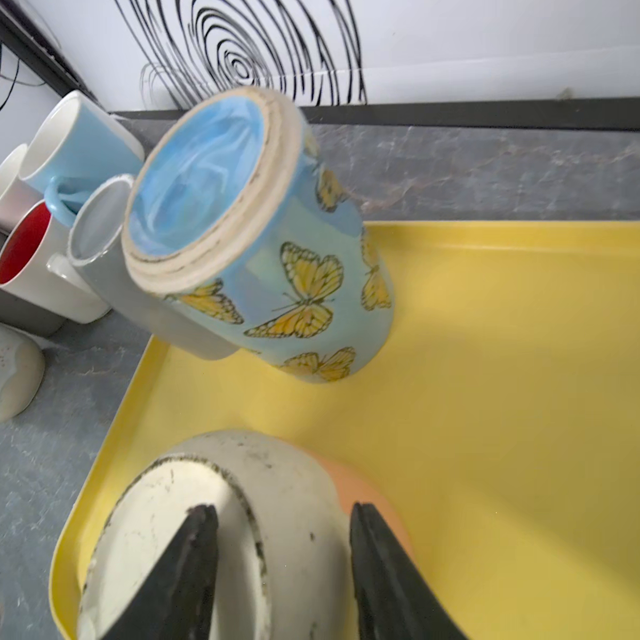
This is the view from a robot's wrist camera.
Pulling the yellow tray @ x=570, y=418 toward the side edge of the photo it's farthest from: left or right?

Left

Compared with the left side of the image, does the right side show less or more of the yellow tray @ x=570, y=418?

More

